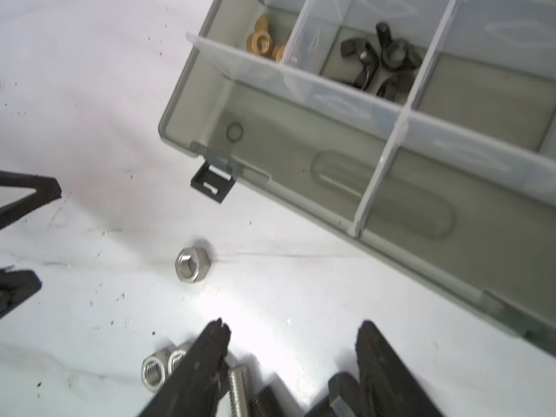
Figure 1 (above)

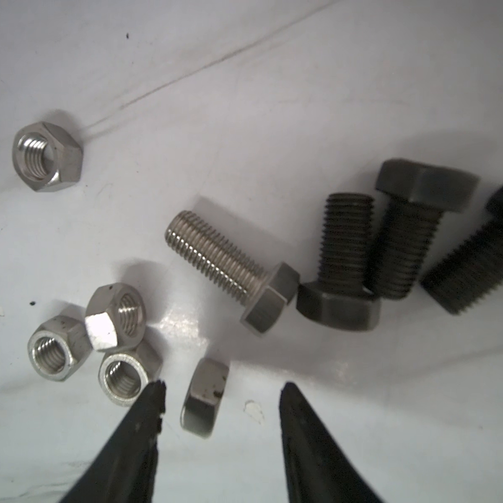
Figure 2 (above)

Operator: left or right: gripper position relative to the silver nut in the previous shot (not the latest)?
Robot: right
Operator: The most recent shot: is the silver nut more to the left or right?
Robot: left
